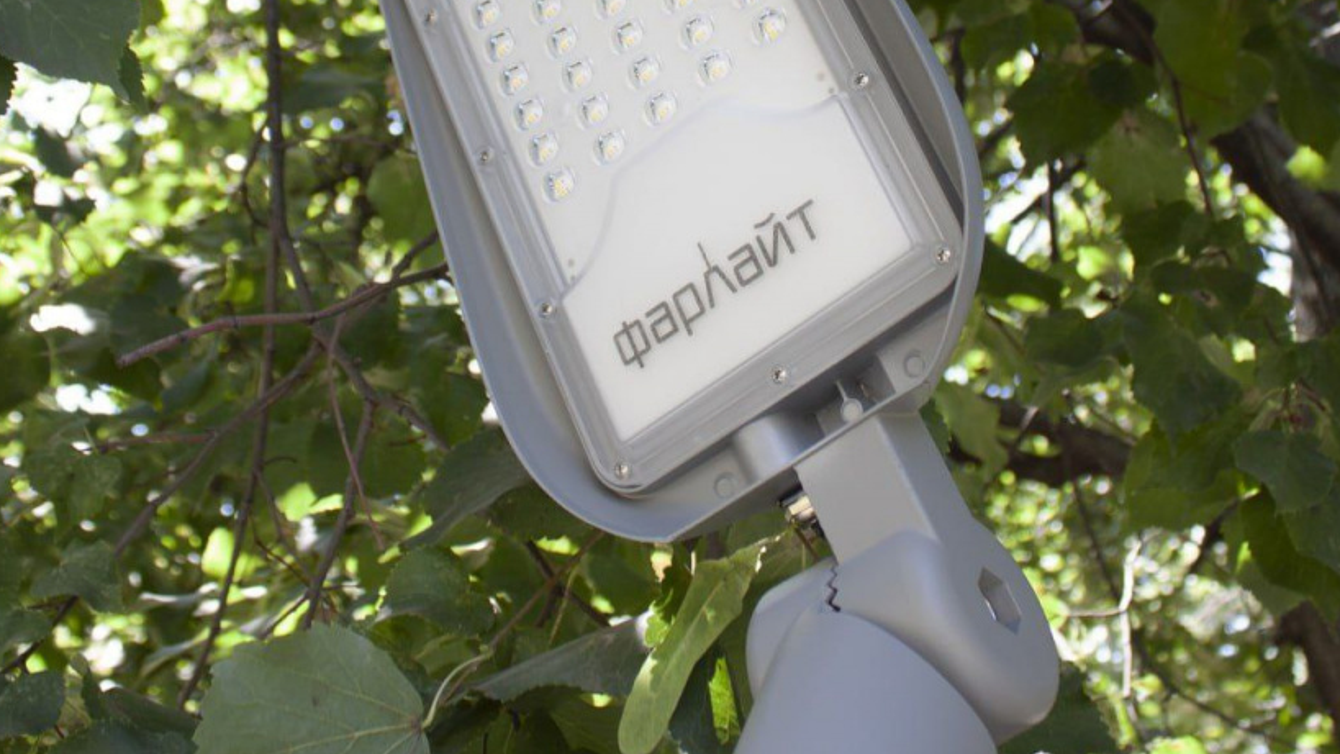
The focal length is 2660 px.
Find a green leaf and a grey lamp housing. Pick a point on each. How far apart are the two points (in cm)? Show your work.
Green leaf: at (685, 646), depth ≈ 100.2 cm
Grey lamp housing: at (454, 171), depth ≈ 105.4 cm
Difference in the image plane ≈ 20.0 cm
Depth difference = 105.4 - 100.2 = 5.2 cm
Total distance = sqrt(difference in the image plane^2 + depth difference^2) = sqrt(20.0^2 + 5.2^2) = 20.7 cm
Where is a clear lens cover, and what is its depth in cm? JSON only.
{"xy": [656, 81], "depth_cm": 98.2}
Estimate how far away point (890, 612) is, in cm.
86.8
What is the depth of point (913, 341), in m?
0.92
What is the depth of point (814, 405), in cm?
93.8
